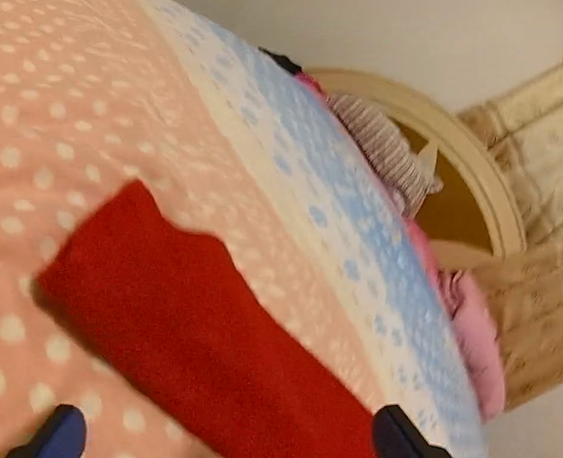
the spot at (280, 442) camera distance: 153 mm.
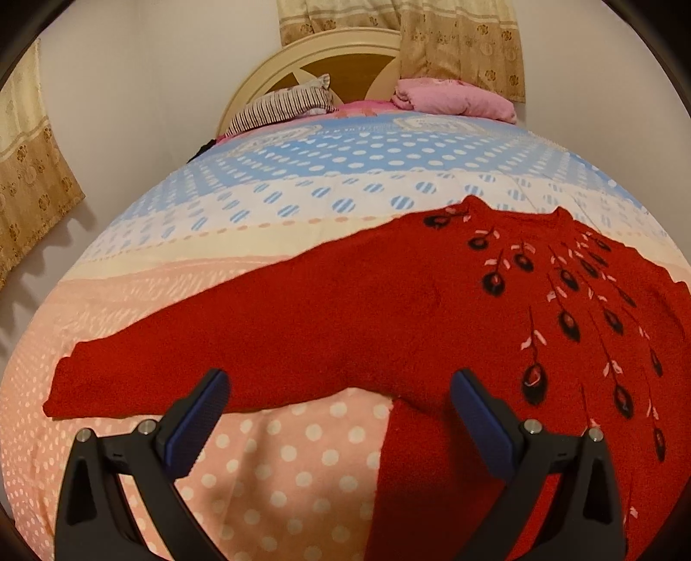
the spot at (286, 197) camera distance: 349 mm.
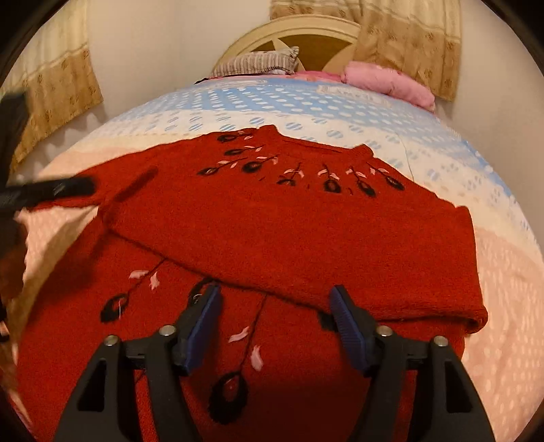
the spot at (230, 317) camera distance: 113 mm.
